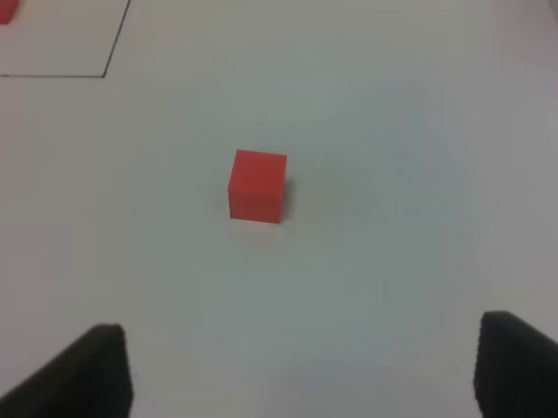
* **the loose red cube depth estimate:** 384 millimeters
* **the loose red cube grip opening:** 40 millimeters
